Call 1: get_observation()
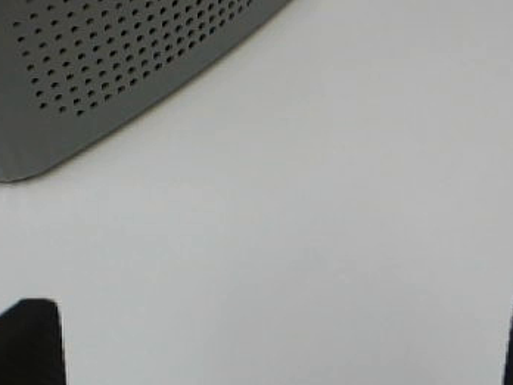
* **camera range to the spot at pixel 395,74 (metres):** 0.529
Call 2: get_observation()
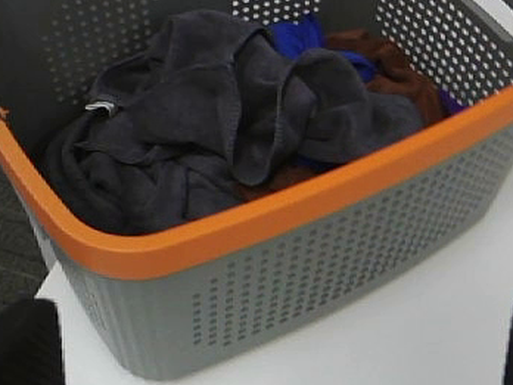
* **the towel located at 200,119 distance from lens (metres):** 0.520
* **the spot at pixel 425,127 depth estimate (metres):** 0.553
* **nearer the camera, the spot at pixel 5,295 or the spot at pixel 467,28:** spot at pixel 467,28
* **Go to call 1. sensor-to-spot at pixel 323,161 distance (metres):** 0.478
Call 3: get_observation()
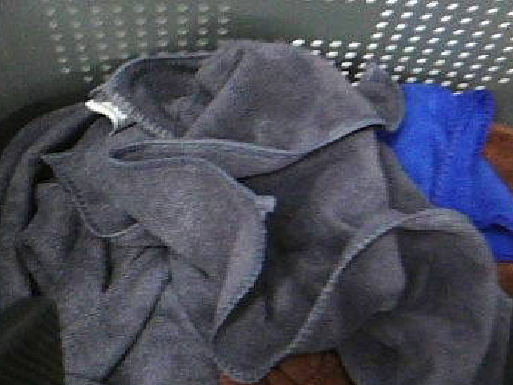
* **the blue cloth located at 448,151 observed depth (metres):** 0.375
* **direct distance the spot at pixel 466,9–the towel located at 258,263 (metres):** 0.176
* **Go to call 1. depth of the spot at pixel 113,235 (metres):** 0.447
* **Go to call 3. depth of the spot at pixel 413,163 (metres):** 0.370
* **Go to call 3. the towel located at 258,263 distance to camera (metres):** 0.279
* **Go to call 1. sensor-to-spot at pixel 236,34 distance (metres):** 0.542
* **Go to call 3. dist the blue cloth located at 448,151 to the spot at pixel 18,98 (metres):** 0.231
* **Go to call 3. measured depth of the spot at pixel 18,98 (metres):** 0.395
